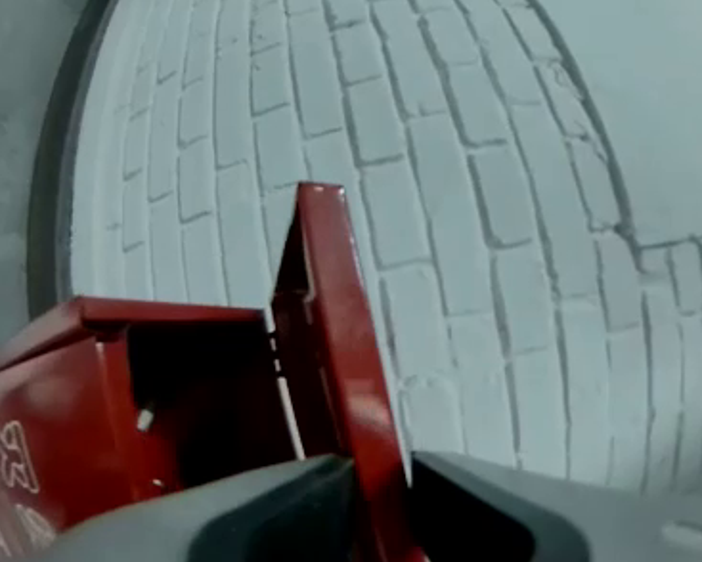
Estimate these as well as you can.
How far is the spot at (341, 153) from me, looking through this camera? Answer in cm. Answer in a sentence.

The spot at (341, 153) is at a depth of 32.6 centimetres.

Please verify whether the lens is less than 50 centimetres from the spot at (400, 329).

Yes

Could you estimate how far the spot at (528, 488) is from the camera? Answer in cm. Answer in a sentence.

The range from the camera to the spot at (528, 488) is 5.7 centimetres.

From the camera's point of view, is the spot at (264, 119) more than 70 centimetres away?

No

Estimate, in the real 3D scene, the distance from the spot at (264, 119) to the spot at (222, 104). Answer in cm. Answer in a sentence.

The 3D distance between the spot at (264, 119) and the spot at (222, 104) comes to 8.9 centimetres.

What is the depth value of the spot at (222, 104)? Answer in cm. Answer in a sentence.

From the lens, the spot at (222, 104) is about 37.8 centimetres away.

